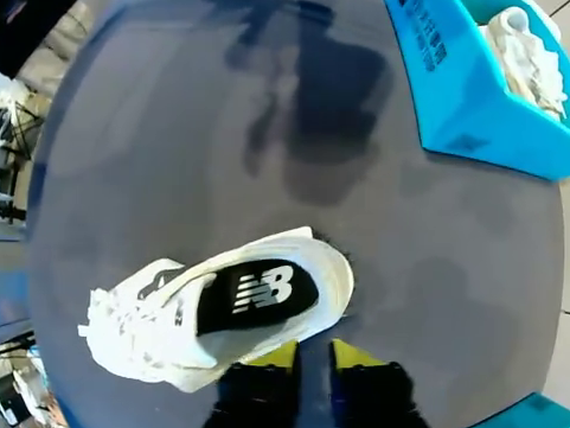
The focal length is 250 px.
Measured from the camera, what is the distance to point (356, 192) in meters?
0.249

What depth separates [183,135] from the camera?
0.265m

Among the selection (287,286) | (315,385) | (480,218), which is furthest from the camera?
(480,218)

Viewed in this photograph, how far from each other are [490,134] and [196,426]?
1.559 feet

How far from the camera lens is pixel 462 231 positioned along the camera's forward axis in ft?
0.784

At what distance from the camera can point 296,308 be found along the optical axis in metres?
0.192

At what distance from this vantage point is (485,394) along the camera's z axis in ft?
0.662

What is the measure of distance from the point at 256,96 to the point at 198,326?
9.80 inches

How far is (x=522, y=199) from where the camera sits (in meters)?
0.242

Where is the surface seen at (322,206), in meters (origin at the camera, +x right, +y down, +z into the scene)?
(0.038, -0.007, 0.247)

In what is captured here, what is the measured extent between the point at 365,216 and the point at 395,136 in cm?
10.2

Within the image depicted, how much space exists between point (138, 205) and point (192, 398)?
234 millimetres

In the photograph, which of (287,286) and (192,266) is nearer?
(287,286)

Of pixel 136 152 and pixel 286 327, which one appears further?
pixel 136 152

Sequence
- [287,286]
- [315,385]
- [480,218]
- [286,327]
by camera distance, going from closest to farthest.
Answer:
[286,327] < [287,286] < [315,385] < [480,218]

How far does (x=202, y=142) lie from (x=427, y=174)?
255 millimetres

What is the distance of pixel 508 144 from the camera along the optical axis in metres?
0.183

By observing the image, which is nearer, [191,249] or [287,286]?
[287,286]

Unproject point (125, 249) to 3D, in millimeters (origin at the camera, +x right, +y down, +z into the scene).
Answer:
(-190, 34, 248)

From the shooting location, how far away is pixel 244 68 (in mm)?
276

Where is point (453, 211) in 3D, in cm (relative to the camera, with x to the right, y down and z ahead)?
(19.3, -0.9, 24.3)

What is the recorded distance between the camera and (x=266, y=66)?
0.275 m

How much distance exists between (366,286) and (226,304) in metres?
0.138
